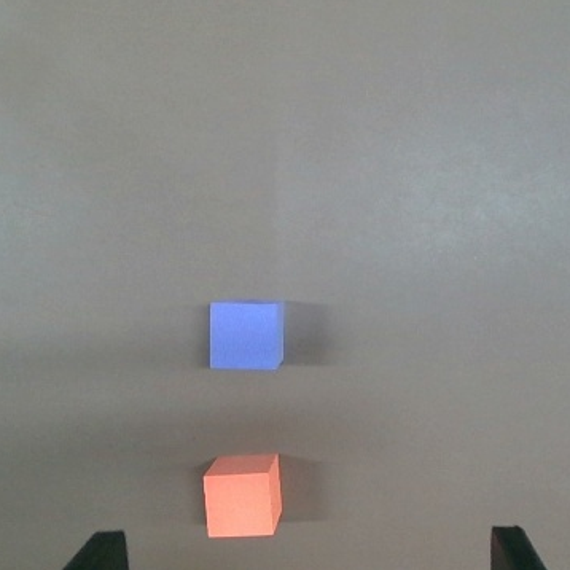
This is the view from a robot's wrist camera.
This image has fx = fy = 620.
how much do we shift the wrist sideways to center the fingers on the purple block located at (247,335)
0.078m to the left
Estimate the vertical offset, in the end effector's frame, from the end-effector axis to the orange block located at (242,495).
0.155m down
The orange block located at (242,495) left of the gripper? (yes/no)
Yes
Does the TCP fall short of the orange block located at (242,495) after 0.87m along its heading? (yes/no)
No
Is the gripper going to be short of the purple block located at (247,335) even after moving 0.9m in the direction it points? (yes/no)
No
